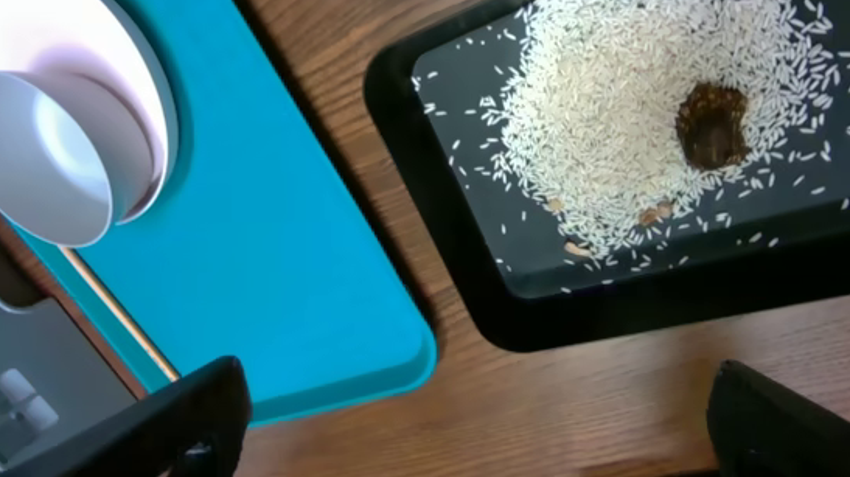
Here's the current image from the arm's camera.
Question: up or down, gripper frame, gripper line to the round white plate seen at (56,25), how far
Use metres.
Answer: up by 0.040 metres

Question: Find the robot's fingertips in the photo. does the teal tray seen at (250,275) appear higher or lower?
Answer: higher

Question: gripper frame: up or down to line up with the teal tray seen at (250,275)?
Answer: down

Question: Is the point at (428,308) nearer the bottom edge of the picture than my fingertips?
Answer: no

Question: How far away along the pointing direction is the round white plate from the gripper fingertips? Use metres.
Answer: 0.271 metres

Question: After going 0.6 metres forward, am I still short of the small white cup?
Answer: no

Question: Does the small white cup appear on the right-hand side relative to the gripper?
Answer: no

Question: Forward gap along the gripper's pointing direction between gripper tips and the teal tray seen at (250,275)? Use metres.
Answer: 0.252 metres

